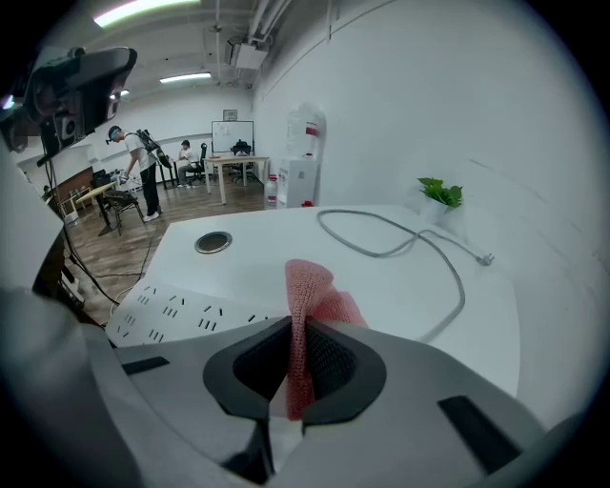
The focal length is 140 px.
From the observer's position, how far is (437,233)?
41.1 cm

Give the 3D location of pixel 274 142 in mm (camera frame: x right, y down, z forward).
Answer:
(-494, -1757, 2115)

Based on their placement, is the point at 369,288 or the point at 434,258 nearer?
the point at 369,288

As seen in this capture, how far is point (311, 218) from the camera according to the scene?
356mm

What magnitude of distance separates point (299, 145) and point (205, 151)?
12.638ft

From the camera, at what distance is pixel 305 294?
11.0cm

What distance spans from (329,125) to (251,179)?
3.489 meters

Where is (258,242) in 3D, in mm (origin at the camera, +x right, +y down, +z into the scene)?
(-82, -7, 254)

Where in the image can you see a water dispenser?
(300, 157)

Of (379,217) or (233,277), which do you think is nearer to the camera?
(233,277)

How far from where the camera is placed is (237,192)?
294.0 centimetres

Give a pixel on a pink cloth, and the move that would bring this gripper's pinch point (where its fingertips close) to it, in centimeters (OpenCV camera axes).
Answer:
(310, 296), offset (1.2, -1.4, 0.3)

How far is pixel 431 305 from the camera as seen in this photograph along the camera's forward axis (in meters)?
0.174

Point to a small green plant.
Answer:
(440, 193)

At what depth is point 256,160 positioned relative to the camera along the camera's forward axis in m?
2.357

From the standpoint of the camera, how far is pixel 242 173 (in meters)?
3.459

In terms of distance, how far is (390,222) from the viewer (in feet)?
1.334

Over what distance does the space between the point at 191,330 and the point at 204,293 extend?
71 millimetres

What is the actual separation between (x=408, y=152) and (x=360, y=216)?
0.516m

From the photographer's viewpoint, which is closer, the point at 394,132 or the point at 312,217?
the point at 312,217
